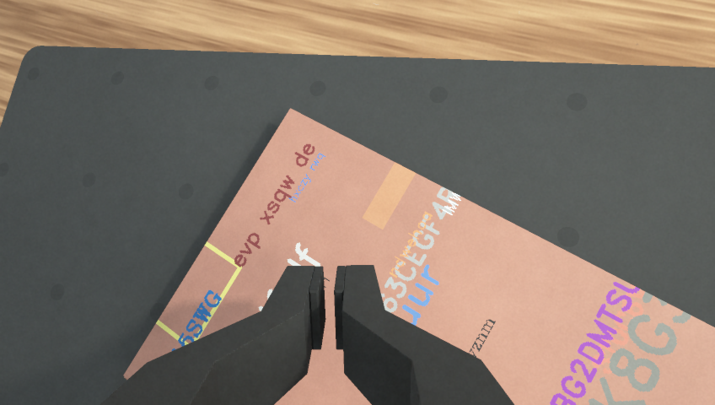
[request] Of the point at (534,398) and the point at (6,45), which sits deeper in the scene?
[reply] the point at (6,45)
[request] I want to know how far the point at (572,383) is from the camera.
[reply] 14.3 centimetres
[request] Compute the depth of the book at (432,283) in camera coordinates.
[reply] 15.9 centimetres
[request] The point at (84,249) or the point at (704,229): which one is farther away from the camera?
[reply] the point at (84,249)
[request] Guess how far the point at (663,271) is from the lens.
[reply] 15.5 centimetres
[request] How far away does the point at (212,264) sit from the point where this was shot?
[reply] 17.9 centimetres
